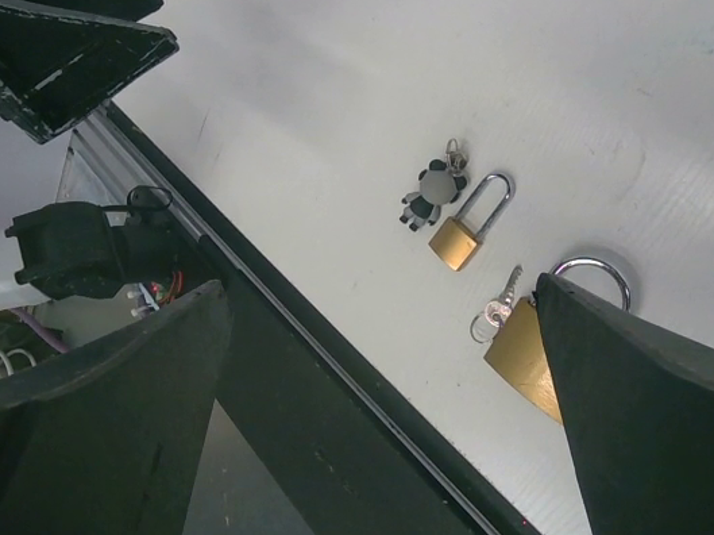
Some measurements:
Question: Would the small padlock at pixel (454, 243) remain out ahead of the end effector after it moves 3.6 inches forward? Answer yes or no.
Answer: yes

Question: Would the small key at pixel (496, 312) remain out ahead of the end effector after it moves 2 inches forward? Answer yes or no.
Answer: yes

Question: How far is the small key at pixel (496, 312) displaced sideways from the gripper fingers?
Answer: right: 0.074 metres

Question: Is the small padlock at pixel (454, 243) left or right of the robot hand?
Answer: right

